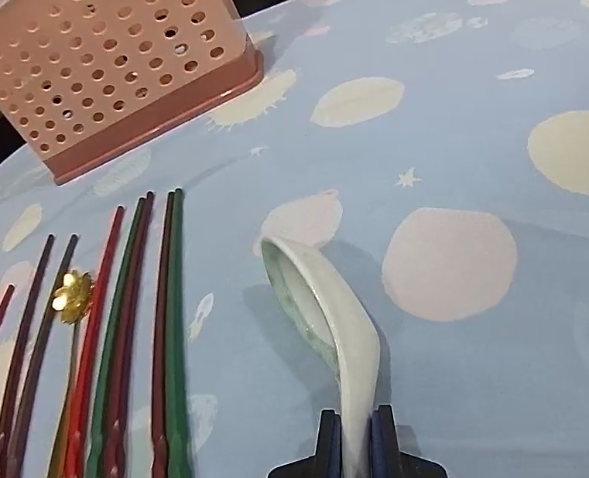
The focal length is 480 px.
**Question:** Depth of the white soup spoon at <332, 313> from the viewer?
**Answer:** 0.140 meters

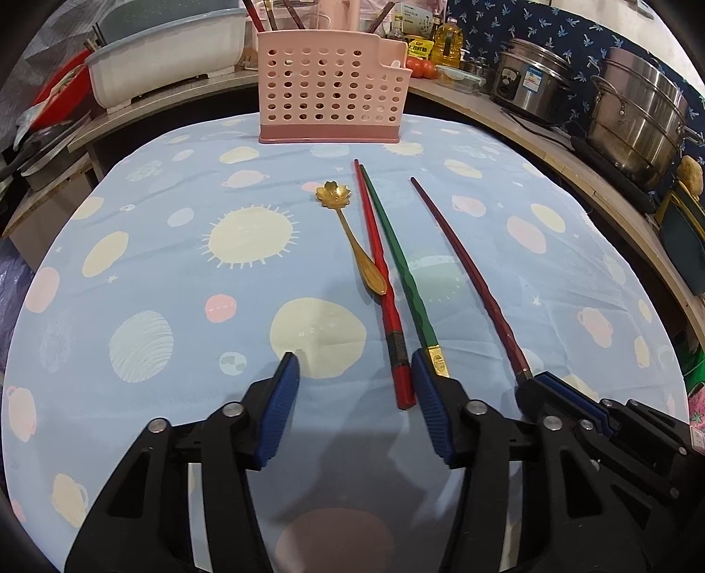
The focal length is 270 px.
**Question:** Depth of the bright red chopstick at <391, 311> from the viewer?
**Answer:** 0.145 meters

